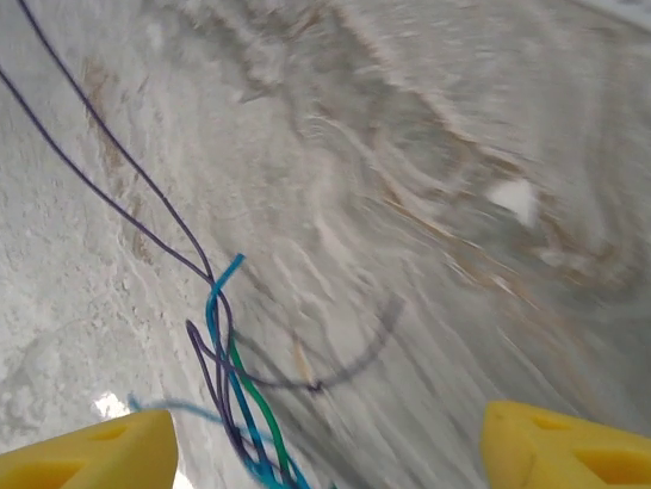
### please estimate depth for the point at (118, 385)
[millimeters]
~197 mm

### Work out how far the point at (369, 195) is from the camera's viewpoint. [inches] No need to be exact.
~8 in

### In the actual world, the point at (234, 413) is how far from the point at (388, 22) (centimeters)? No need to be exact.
~19 cm

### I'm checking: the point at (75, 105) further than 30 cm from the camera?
no

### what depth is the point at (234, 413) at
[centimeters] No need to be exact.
~19 cm

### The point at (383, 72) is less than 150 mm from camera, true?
no

